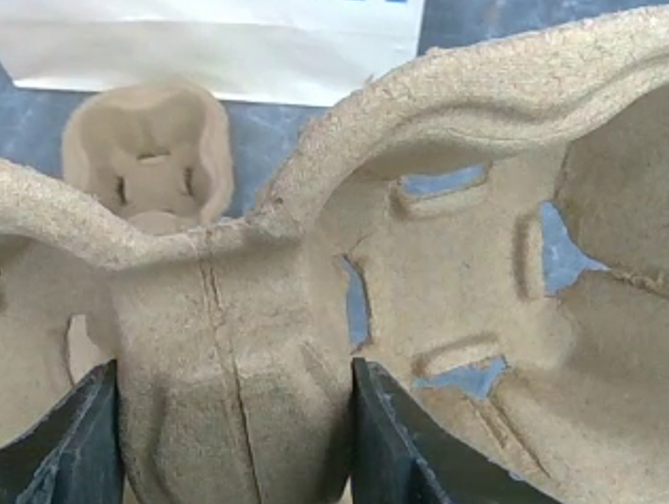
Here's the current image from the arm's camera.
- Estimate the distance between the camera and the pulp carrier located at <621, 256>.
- 0.168 m
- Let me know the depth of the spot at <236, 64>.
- 0.549 m
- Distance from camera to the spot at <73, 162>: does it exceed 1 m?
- no
